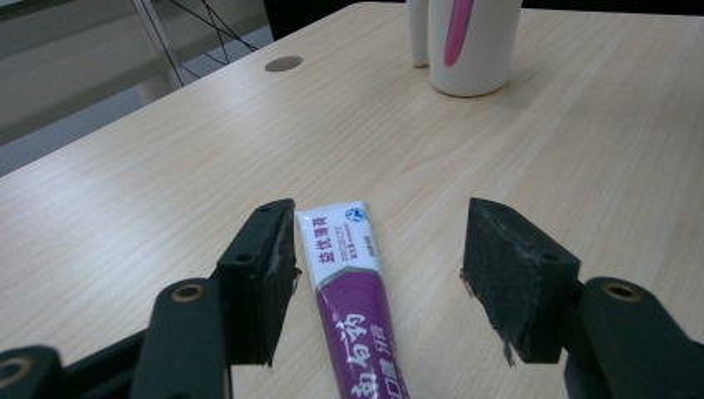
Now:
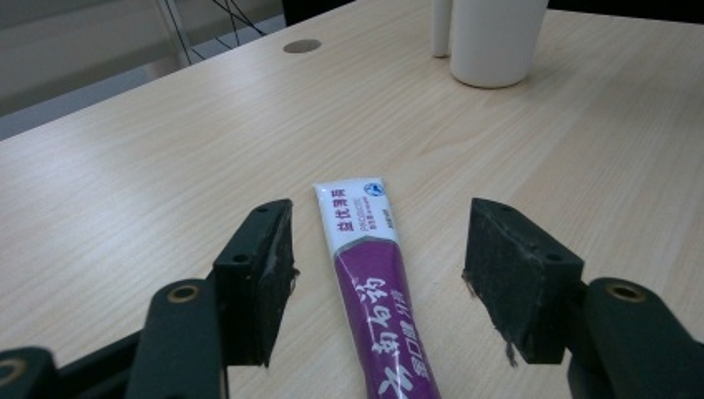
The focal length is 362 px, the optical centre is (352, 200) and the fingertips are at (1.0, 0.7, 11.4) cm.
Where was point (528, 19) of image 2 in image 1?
[503, 22]
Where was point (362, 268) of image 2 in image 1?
[343, 302]
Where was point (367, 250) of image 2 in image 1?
[348, 282]
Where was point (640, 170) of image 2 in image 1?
[621, 175]
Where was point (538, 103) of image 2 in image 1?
[519, 110]
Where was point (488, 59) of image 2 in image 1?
[468, 66]
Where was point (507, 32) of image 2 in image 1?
[482, 40]
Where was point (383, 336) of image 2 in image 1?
[362, 377]
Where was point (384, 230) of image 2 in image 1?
[365, 258]
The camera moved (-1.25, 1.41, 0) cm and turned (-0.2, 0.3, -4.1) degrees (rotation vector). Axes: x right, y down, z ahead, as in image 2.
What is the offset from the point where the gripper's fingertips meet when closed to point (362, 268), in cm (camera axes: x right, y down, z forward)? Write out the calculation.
Same point in image 1: (343, 302)
Lens distortion: small
With the camera's turn undone = (343, 302) rotated by (0.2, -0.3, 4.1) degrees = (334, 300)
Disparity in y = 300 - 268 = 32 px
Pixels from centre = 300 - 200 = 100 px
Depth = (focal length * move down - pixels from centre * move ahead) / disparity = (362 * 1.41 - 100 * 0) / 32 = (510.42 - 0) / 32 = 510.42 / 32 = 16.0 cm
Right of the camera = (x - centre x) * depth / focal length = (362 - 352) * 16.0 / 362 = 0.4 cm
Down from the camera = (y - centre y) * depth / focal length = (268 - 200) * 16.0 / 362 = 3.0 cm
From the fingertips = (right, down, depth) - fingertips = (0.4, 3.0, 16.0) - (1.0, 0.7, 11.4) = (-0.6, 2.3, 4.6) cm
Would the fingertips close on that exact spot? no
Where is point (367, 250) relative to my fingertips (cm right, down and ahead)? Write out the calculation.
Same point in image 1: (348, 282)
Lens distortion: small
With the camera's turn undone = (348, 282) rotated by (0.2, -0.3, 4.1) degrees = (340, 280)
Disparity in y = 280 - 250 = 30 px
Pixels from centre = 280 - 200 = 80 px
Depth = (focal length * move down - pixels from centre * move ahead) / disparity = (362 * 1.41 - 80 * 0) / 30 = (510.42 - 0) / 30 = 510.42 / 30 = 17.0 cm
Right of the camera = (x - centre x) * depth / focal length = (367 - 352) * 17.0 / 362 = 0.7 cm
Down from the camera = (y - centre y) * depth / focal length = (250 - 200) * 17.0 / 362 = 2.3 cm
From the fingertips = (right, down, depth) - fingertips = (0.7, 2.3, 17.0) - (1.0, 0.7, 11.4) = (-0.3, 1.6, 5.6) cm
Would the fingertips close on that exact spot? no
